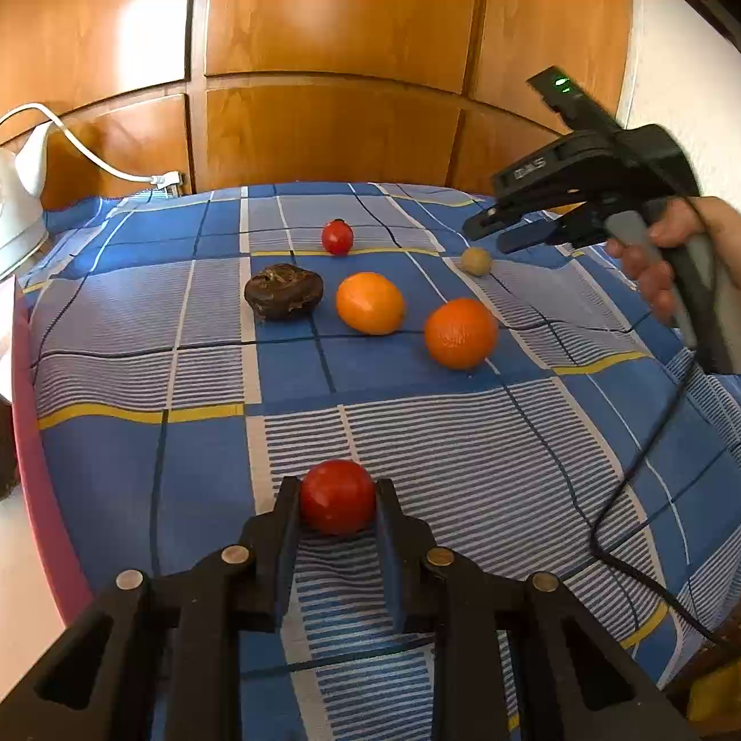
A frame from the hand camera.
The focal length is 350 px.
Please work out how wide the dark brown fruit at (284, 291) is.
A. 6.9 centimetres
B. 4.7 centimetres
B. 4.7 centimetres
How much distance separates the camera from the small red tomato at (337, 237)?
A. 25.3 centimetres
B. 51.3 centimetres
A. 25.3 centimetres
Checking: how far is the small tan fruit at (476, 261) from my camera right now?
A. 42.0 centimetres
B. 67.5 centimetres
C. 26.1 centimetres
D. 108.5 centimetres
C. 26.1 centimetres
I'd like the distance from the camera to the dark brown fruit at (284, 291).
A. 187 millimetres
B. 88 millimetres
A. 187 millimetres
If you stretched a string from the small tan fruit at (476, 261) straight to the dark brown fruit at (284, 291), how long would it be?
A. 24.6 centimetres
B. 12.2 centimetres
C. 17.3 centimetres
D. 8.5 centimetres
C. 17.3 centimetres
